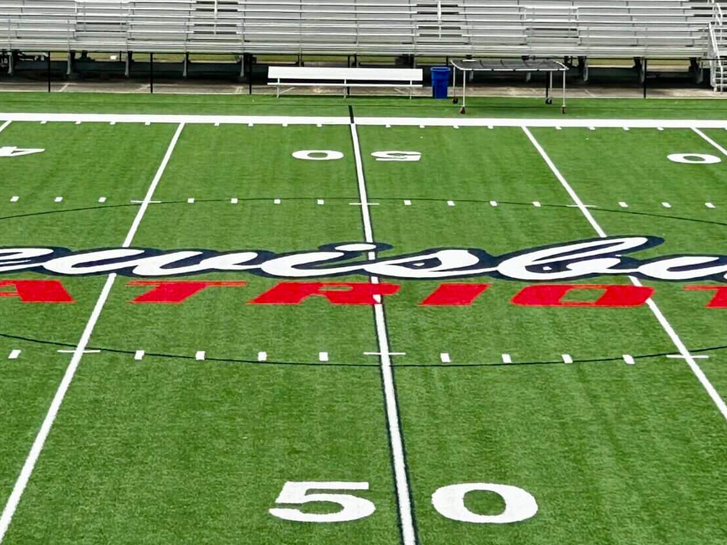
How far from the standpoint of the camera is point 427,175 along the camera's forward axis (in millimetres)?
30808

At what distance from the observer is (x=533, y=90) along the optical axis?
44072 mm

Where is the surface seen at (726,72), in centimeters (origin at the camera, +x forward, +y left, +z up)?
(4564, -921, 509)

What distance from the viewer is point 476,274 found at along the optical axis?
23729 mm

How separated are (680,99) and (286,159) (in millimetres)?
13583

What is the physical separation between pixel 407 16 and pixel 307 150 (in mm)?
15071

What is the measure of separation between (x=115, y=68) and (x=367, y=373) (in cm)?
2896

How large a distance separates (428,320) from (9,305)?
5059 mm

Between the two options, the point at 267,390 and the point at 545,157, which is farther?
the point at 545,157

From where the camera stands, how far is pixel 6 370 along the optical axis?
19167mm

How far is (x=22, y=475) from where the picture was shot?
630 inches

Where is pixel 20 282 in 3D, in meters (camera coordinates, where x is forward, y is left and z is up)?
(22.97, 4.35, -0.13)

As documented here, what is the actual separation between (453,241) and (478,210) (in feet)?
7.36

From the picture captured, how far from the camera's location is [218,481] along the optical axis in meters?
15.9

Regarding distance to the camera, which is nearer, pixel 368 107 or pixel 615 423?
pixel 615 423

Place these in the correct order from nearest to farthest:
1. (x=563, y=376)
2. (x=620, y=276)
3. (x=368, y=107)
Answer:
(x=563, y=376) < (x=620, y=276) < (x=368, y=107)

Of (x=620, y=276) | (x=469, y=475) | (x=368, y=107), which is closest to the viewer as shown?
(x=469, y=475)

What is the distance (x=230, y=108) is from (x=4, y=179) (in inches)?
403

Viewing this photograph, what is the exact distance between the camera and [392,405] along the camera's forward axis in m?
18.2

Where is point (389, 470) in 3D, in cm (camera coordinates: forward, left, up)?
(1629, -23, -178)

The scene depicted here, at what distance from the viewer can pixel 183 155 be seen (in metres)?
32.8

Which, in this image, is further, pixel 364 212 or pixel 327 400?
pixel 364 212

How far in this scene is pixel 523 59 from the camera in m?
43.5
